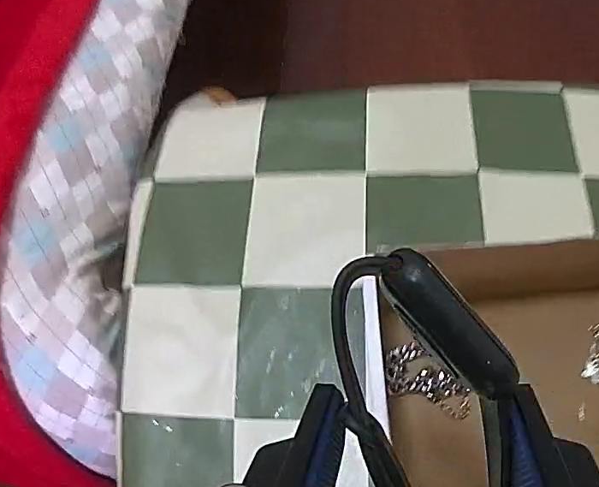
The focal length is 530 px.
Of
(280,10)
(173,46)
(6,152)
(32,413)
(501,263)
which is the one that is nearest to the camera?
(501,263)

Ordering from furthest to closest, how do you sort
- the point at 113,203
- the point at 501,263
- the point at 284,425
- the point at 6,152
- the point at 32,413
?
the point at 113,203
the point at 6,152
the point at 32,413
the point at 284,425
the point at 501,263

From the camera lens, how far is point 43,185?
35.6 centimetres

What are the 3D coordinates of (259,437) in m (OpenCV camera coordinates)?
(-0.026, 0.108, 0.282)

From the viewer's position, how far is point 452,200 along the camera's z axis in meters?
0.329

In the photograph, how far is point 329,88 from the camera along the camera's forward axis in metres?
0.967

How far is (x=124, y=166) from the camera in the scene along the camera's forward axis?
1.348ft

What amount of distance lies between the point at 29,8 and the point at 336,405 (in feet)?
1.618

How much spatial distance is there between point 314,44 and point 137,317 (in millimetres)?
846

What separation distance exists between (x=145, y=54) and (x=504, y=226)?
1.156ft

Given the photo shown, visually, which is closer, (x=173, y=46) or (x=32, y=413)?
(x=32, y=413)

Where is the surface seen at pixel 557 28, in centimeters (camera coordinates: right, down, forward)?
(54.4, -48.5, 98.6)

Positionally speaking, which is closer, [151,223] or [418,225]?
[418,225]

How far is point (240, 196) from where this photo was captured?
35.2cm

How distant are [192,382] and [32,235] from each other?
0.157m

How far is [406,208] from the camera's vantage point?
33.1 centimetres

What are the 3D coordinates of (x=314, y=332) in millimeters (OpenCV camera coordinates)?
(8, 52, 304)

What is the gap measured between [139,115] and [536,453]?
42.7 cm

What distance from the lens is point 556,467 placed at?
7.7 centimetres

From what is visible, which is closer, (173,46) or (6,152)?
(6,152)

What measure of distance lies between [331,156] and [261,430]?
0.185 m

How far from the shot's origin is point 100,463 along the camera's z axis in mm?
378

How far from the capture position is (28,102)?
0.373 metres
